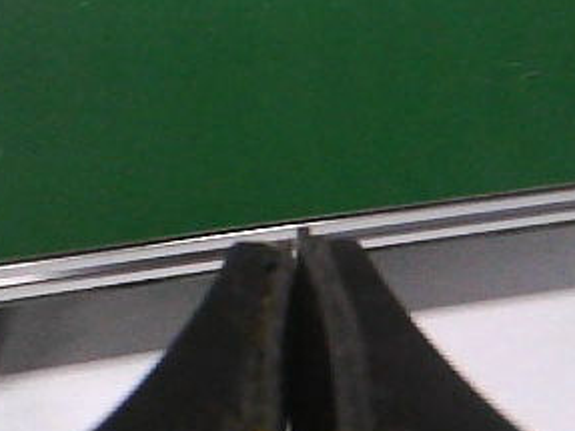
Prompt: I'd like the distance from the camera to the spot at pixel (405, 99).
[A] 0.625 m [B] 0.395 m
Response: B

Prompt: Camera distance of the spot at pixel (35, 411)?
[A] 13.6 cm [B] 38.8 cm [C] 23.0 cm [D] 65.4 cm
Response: B

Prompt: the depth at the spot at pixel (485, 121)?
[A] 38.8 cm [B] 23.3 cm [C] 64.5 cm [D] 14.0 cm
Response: A

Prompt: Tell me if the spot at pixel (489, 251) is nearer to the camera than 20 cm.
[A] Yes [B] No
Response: B

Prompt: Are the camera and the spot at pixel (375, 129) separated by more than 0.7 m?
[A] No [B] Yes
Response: A

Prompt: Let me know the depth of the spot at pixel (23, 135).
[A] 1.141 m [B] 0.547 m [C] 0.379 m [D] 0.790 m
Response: C

